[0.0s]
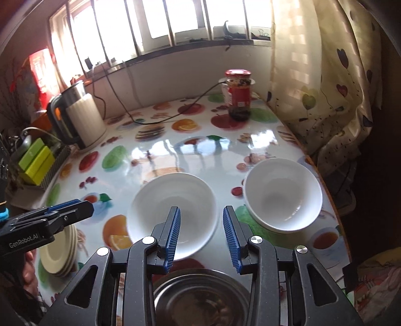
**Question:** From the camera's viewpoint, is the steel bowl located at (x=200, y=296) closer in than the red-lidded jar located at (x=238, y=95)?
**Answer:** Yes.

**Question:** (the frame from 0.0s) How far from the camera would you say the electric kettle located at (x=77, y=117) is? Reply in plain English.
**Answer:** Approximately 35.8 centimetres.

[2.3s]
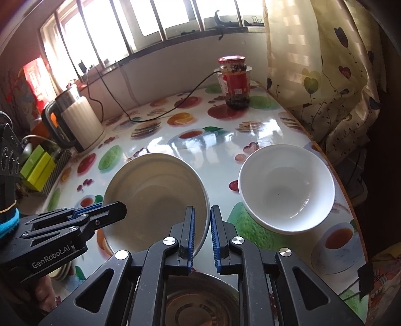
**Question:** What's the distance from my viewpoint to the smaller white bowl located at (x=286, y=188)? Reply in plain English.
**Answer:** The camera is 18.1 centimetres from the smaller white bowl located at (x=286, y=188).

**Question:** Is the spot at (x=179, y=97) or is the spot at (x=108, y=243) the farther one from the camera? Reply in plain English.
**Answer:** The spot at (x=179, y=97), I'd say.

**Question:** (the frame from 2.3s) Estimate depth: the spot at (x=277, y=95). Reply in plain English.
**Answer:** It's roughly 41.5 centimetres from the lens.

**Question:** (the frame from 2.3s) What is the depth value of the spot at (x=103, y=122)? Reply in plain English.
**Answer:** Maybe 59.1 centimetres.

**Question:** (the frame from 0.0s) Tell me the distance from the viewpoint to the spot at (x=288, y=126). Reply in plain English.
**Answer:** Maybe 46.1 centimetres.

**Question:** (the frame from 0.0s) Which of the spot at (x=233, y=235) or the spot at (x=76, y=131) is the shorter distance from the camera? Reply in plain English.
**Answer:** The spot at (x=233, y=235) is nearer.

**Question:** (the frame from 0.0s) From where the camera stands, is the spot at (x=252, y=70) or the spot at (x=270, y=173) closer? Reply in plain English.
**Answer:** The spot at (x=270, y=173) is closer to the camera.

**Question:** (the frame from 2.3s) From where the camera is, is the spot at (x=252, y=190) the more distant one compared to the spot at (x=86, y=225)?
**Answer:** Yes.

